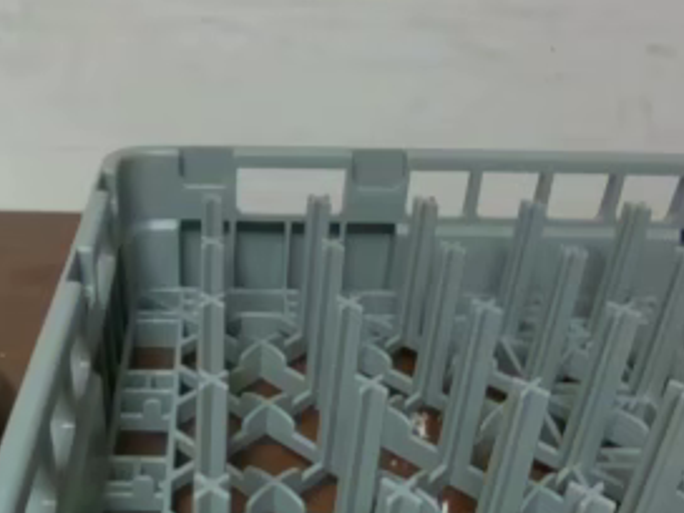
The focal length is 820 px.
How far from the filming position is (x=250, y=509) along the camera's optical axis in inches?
12.29

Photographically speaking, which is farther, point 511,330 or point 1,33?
point 1,33

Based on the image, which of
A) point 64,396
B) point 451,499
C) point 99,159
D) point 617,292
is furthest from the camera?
point 99,159

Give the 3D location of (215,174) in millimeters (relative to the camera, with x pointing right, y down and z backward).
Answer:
(-70, -44, -441)

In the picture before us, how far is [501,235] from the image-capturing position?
462 millimetres

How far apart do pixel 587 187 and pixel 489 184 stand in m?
0.080

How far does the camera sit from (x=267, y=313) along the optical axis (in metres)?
0.454

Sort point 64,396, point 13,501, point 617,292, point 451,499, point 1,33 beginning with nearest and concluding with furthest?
point 13,501 < point 64,396 < point 451,499 < point 617,292 < point 1,33

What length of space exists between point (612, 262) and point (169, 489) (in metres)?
0.254

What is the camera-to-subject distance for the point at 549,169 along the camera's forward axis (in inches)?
18.22

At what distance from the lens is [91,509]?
29.2 centimetres

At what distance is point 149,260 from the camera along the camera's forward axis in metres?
0.445

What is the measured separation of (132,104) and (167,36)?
5.3 centimetres

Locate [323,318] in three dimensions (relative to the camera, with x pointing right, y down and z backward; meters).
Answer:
(-0.011, 0.031, -0.412)

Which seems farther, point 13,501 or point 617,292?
point 617,292

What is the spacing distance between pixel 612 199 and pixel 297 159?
0.558 ft

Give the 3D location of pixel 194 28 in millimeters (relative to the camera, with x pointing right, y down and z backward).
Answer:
(-100, -151, -550)

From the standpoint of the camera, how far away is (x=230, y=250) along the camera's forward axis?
1.460 ft

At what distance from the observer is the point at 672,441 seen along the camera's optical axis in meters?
0.306

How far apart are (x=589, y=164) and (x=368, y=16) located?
18.5cm

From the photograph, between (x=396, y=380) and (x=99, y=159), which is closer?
(x=396, y=380)

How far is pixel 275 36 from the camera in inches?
21.96

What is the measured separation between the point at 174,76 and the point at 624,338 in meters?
0.345
